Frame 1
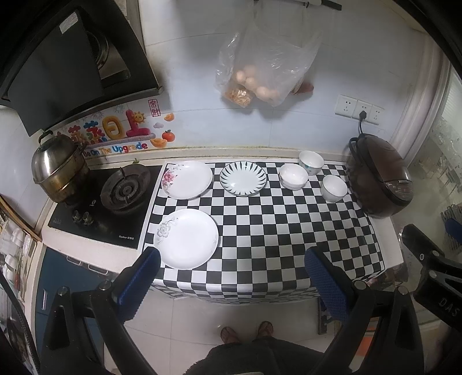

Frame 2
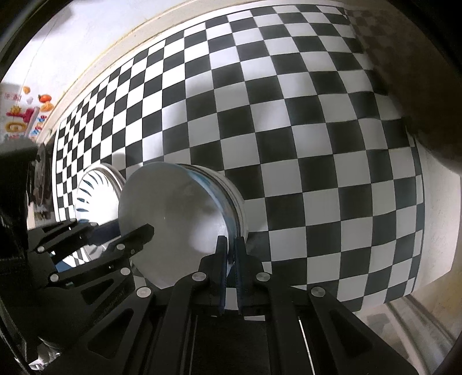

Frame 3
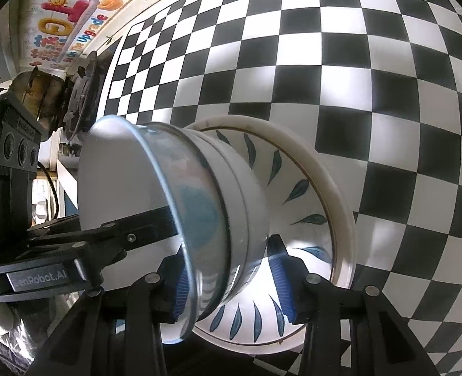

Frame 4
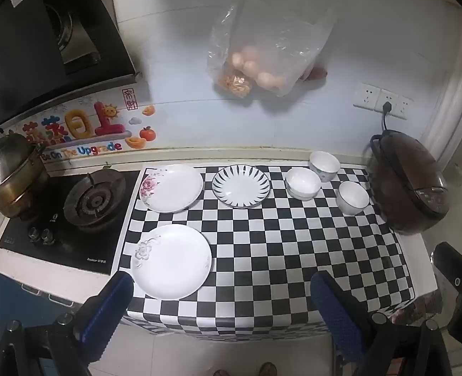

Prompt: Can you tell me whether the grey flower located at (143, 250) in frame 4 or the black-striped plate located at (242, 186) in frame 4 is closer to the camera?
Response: the grey flower

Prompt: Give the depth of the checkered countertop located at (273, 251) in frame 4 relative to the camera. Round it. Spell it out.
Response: fifty-five centimetres

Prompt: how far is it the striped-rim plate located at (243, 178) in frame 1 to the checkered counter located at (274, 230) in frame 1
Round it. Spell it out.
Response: twenty-five centimetres

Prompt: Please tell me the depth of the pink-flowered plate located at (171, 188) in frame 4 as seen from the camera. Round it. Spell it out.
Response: seventy centimetres

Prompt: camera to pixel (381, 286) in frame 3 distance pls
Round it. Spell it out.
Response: twelve centimetres

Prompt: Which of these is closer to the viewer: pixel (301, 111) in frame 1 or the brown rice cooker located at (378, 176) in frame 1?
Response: the brown rice cooker located at (378, 176) in frame 1

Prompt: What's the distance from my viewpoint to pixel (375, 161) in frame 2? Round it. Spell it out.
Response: sixteen centimetres

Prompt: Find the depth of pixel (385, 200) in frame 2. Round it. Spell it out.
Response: sixteen centimetres

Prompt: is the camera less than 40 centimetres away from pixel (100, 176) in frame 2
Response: yes

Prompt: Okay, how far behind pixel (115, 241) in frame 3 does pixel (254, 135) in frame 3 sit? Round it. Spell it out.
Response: three centimetres

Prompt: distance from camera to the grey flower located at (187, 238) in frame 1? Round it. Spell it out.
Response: fifty-four centimetres

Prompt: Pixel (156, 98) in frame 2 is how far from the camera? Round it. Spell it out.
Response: twenty-four centimetres

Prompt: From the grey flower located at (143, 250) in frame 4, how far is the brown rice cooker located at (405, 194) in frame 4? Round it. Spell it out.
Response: seventy-three centimetres

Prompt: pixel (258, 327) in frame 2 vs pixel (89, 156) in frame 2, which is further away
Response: pixel (89, 156) in frame 2

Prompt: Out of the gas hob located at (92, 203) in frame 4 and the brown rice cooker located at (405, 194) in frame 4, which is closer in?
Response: the brown rice cooker

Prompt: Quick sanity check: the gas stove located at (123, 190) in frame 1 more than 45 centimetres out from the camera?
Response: yes

